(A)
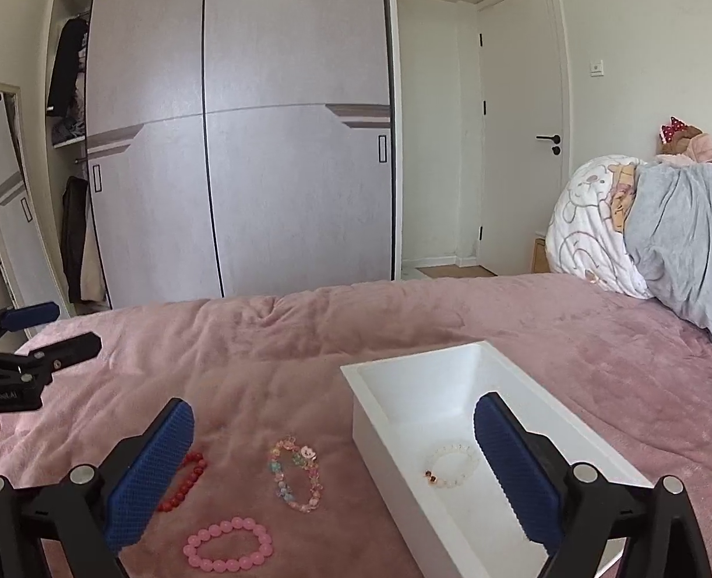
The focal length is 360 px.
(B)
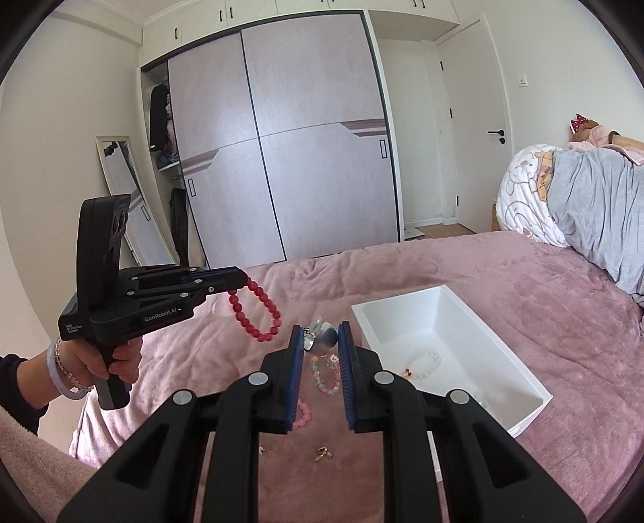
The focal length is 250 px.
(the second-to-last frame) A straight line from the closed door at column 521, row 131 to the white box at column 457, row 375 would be 2.01 m long.
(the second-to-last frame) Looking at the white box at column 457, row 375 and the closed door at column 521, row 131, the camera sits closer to the white box.
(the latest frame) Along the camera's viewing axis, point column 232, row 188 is 1.57 m out.
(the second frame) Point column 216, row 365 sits 0.40 m from the camera.
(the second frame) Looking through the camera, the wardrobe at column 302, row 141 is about 1.48 m away.
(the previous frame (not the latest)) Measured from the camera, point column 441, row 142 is 2.19 m away.
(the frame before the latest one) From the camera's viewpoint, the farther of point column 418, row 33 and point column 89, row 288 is point column 418, row 33.
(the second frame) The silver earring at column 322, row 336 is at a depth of 0.13 m.
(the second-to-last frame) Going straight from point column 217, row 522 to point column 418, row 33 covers 2.55 m.
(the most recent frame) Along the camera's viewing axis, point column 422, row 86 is 1.71 m out.
